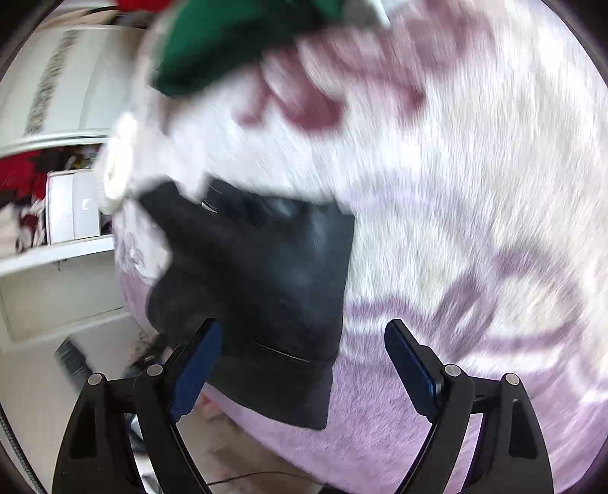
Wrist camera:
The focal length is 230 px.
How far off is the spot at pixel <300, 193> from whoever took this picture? ~8.8 in
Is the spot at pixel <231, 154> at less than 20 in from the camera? yep
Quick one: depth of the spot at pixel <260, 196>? ~9.9 in
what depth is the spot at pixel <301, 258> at ~8.9 in
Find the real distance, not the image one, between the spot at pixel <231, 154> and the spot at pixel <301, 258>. ~6.7 in
